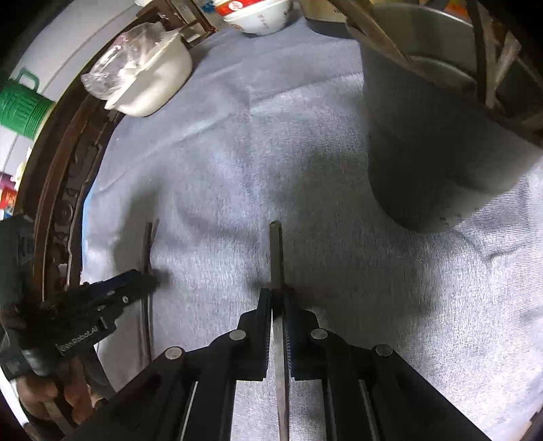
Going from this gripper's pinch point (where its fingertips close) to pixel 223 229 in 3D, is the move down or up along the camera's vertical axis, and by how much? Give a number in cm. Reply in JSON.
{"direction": "up", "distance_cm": 4.4}

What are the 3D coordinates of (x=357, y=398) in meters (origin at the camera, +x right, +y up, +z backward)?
(0.025, -0.048, -0.045)

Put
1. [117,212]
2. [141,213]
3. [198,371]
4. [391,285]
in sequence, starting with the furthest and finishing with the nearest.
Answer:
[117,212], [141,213], [391,285], [198,371]

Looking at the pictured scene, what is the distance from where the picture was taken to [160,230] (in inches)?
6.77

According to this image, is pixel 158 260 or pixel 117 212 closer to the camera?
pixel 158 260

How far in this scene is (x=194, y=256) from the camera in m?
0.149

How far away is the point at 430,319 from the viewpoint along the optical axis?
8.2 centimetres

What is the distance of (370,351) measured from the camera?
6.7 centimetres

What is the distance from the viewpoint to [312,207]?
0.122 meters

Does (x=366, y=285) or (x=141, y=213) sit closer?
(x=366, y=285)

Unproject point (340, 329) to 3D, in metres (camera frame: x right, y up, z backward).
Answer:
(0.036, -0.049, -0.102)

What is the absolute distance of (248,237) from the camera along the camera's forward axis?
0.134m

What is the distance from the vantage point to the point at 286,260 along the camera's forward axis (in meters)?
0.122

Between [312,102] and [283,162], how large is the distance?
6.1 centimetres

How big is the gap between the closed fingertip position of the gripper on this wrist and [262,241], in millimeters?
36

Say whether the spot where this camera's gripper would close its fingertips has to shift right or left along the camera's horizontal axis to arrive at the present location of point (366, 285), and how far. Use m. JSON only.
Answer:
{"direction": "right", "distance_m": 0.048}

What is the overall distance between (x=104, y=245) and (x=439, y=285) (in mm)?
355

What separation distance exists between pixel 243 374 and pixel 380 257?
8.7 cm

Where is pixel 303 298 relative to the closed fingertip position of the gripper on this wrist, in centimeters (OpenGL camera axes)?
(1.5, 0.4, 1.6)

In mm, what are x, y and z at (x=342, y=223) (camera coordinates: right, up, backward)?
(38, 9, -113)

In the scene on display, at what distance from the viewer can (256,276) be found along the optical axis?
0.126 meters

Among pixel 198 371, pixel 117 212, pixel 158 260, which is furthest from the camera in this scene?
pixel 117 212

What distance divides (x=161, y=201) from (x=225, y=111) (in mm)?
109

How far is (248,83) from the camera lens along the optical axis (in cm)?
17.3

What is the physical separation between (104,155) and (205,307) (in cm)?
43.7

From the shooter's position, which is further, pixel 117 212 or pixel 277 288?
pixel 117 212

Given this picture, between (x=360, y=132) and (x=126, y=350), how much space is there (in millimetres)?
307
